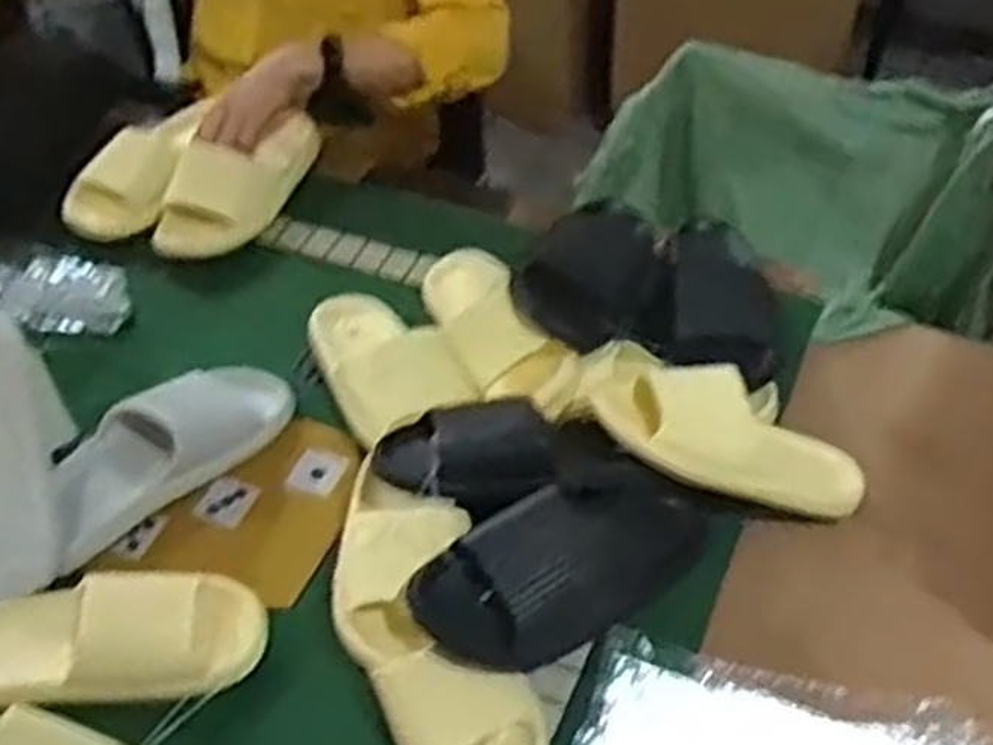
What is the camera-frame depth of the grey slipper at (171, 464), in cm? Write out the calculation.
Opposite edges: (58, 543), (292, 391)
Real size across the view: about 24.3 cm
Apparent size = sqrt((292 - 58)^2 + (543 - 391)^2) = 279 px
Focal length: about 1070 px
Distance = focal length * real size / apparent size = 1070 * 24.3 / 279 = 93.2 cm
